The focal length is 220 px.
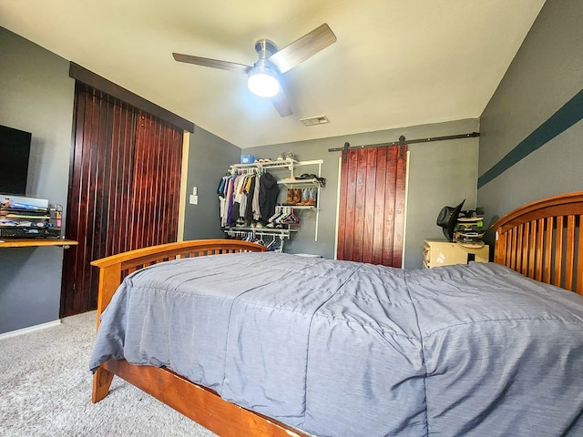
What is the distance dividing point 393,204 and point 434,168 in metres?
0.66

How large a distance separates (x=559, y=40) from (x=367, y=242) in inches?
94.7

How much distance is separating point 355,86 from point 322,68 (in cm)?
45

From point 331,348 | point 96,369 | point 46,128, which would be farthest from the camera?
point 46,128

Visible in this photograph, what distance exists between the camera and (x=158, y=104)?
2756 mm

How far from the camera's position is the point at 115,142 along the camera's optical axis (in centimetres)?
248

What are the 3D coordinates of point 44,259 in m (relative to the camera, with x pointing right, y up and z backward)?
(-2.15, -0.35, -1.93)

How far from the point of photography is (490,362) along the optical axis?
0.53 metres

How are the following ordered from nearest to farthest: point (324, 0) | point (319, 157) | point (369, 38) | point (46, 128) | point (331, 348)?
point (331, 348), point (324, 0), point (369, 38), point (46, 128), point (319, 157)

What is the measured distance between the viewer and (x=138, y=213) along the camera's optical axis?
270 centimetres

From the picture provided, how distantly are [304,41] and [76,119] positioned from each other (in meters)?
2.32

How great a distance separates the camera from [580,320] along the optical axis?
0.55m

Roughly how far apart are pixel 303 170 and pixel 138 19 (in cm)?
254

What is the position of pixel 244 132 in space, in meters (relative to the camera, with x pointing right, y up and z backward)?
(-0.73, 1.35, -3.47)

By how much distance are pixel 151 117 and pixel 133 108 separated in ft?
0.71

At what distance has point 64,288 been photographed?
215 centimetres

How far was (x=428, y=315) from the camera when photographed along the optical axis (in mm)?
704

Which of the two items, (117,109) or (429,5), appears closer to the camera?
(429,5)

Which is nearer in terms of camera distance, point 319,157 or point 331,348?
point 331,348

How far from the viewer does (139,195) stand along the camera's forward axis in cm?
272

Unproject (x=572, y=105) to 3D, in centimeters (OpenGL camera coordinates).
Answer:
(135, 55, -107)

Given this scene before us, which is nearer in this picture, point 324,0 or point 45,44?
point 324,0

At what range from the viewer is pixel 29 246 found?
1759 mm
